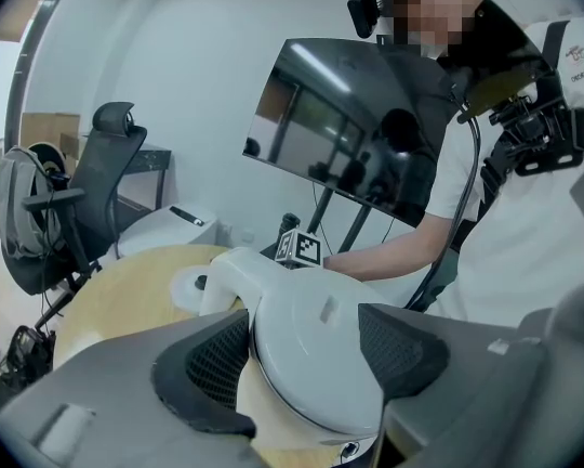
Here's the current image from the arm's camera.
Question: Is distance camera to the spot at (x=308, y=158) smaller than 100 cm?
Answer: yep

Question: What distance separates the spot at (x=188, y=179) from the camera? Report lengths in centimeters.
Answer: 106.8 cm

Question: Nearer to camera: the spot at (x=357, y=126), or the spot at (x=312, y=184)?
Answer: the spot at (x=357, y=126)

Question: How much further from the camera does the spot at (x=171, y=192) appear to be than the spot at (x=159, y=238)? Report lengths in centimeters.
Answer: 38.7 cm

Question: Estimate how far the spot at (x=295, y=222) lies from the spot at (x=171, y=192) in the physical scene. Report lengths in centimeters.
Answer: 108.0 cm

Question: Estimate the distance that separates the spot at (x=188, y=179) and the spot at (x=312, y=184). Report lengths in centimeters.
Answer: 91.0 cm

Question: From where this photo was taken, how far away is the spot at (x=295, y=222)? Report lengths in centimeters.
Answer: 75.7 cm

